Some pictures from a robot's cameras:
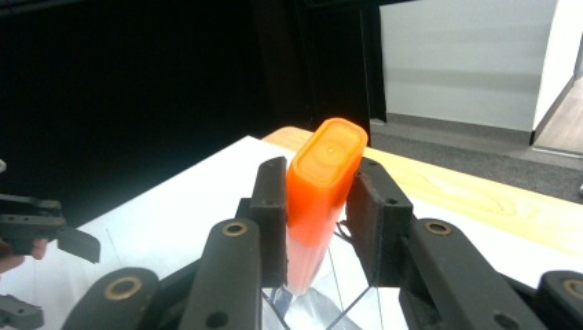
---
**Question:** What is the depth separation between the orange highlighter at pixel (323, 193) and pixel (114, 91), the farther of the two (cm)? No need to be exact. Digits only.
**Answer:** 78

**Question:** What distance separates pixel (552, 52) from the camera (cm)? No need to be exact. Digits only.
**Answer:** 123

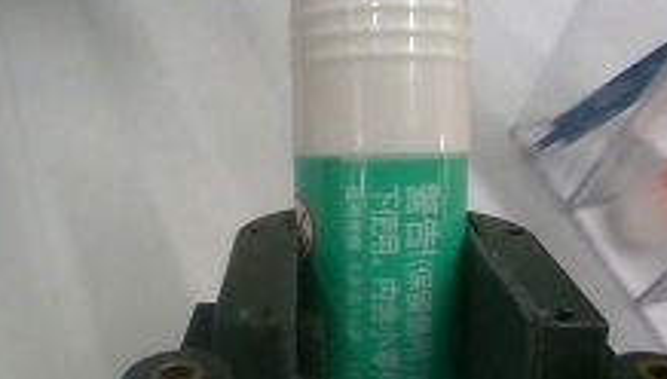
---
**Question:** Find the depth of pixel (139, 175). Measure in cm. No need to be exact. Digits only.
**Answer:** 22

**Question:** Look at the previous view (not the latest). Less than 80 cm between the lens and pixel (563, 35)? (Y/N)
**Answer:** N

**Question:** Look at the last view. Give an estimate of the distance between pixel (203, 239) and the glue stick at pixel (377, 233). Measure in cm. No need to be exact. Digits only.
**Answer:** 13

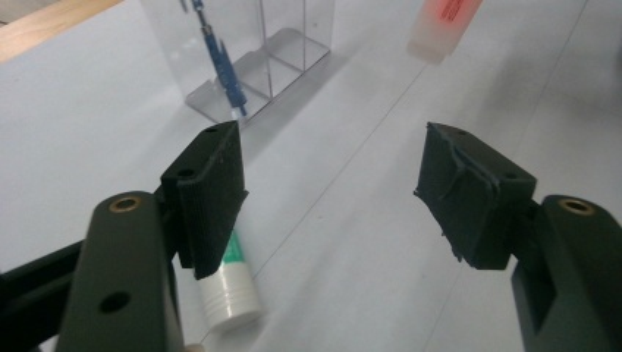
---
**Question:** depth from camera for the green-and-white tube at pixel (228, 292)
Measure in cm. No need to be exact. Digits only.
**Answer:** 15

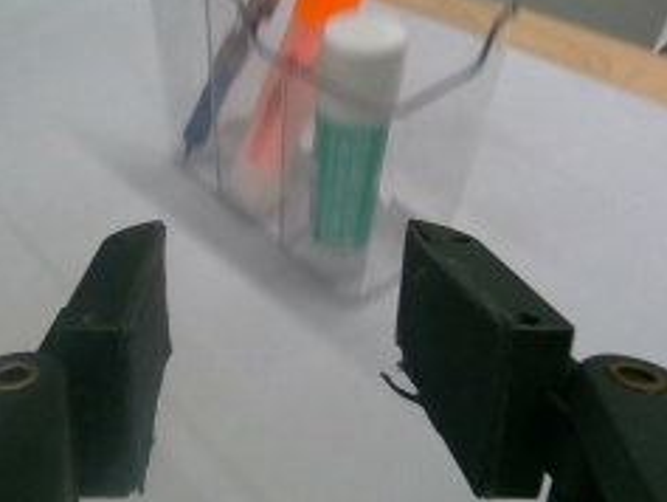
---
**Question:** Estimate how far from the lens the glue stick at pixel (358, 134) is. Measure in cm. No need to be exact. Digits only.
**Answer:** 19

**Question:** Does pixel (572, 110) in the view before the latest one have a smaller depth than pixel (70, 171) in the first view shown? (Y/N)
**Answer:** Y

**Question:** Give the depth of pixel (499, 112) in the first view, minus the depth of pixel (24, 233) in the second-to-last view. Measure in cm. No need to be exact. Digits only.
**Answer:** 120

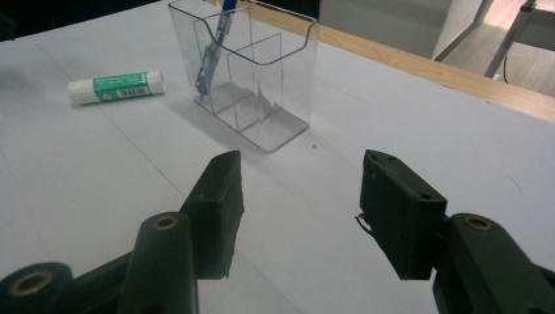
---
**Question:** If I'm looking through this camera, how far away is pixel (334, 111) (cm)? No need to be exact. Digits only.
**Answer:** 30

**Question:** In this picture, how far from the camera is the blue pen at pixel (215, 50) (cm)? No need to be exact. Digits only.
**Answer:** 23

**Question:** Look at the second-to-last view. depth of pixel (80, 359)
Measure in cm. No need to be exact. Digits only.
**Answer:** 7

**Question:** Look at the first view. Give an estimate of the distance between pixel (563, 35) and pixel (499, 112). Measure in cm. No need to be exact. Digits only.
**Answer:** 38

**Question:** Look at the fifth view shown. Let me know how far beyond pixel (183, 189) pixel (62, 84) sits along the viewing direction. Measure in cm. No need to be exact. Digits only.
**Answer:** 12

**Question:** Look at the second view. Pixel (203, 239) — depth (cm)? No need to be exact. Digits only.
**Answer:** 20

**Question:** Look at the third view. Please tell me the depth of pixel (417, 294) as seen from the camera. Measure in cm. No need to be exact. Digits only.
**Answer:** 17

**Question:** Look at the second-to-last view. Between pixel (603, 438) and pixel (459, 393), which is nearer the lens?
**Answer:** pixel (603, 438)

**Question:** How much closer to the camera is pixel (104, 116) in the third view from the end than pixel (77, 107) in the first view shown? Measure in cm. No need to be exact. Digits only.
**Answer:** 57

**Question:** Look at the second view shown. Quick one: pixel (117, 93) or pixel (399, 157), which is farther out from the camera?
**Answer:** pixel (117, 93)

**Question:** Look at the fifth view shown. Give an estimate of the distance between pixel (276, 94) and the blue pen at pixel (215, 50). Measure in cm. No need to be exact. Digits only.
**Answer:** 6

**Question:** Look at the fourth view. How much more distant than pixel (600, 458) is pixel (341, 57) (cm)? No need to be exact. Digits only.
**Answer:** 15

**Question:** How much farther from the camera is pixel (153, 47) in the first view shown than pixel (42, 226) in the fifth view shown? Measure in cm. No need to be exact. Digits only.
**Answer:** 72

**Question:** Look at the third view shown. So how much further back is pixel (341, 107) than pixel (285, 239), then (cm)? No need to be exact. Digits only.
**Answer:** 6

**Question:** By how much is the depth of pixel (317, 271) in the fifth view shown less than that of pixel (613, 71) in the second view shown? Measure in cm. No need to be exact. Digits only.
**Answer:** 3

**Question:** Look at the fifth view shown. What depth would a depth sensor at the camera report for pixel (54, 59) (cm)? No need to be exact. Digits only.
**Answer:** 40

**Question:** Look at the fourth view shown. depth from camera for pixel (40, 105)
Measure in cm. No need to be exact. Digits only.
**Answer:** 32

